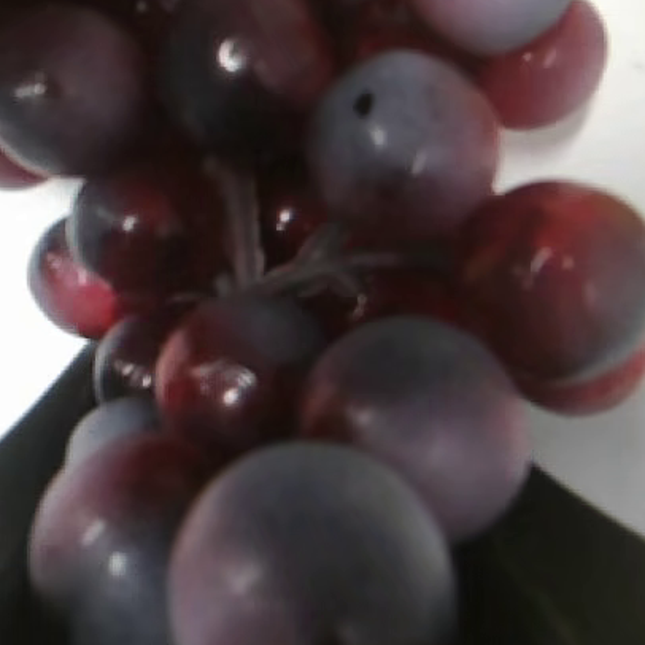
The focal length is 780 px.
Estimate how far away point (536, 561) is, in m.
0.066
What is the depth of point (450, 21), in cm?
9.0
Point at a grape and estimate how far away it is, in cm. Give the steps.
Position in the image: (404, 135)
Endpoints: (336, 84), (465, 213)
Size in pixels = sqrt((465 - 336)**2 + (213 - 84)**2) = 182 px
Real size ~ 2.0 cm
Depth = focal length * real size / size in pixels = 780 * 2.0 / 182 = 8.6 cm
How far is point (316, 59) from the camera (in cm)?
8.7
